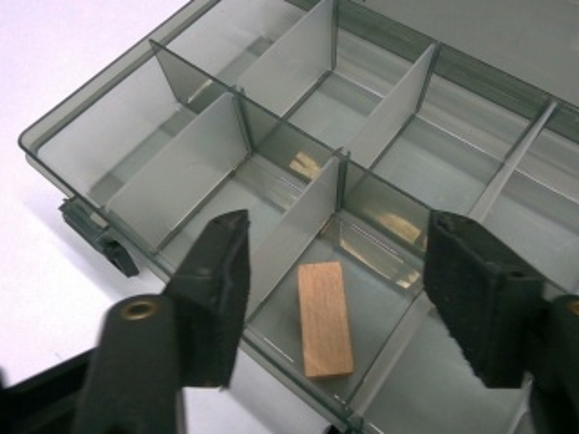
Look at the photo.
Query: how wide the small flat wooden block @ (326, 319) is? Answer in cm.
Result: My estimate is 1.4 centimeters.
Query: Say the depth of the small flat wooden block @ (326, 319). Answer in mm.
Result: 125 millimeters or so.
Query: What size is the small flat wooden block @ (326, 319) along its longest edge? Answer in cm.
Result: I make the small flat wooden block @ (326, 319) about 3.5 centimeters.
